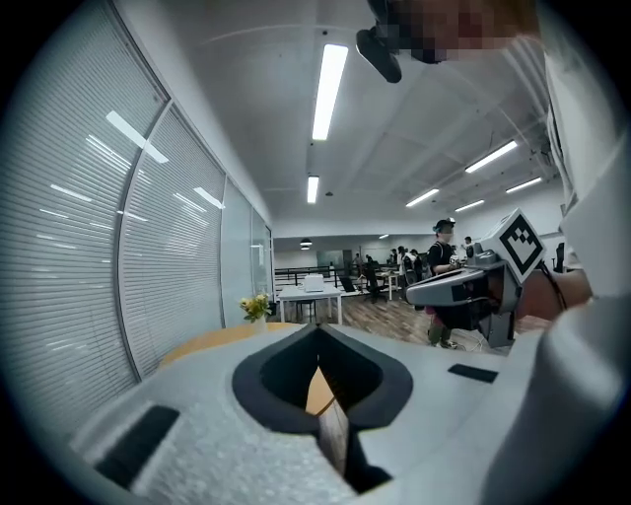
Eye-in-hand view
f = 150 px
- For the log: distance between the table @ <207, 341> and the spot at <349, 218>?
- 4.78 metres
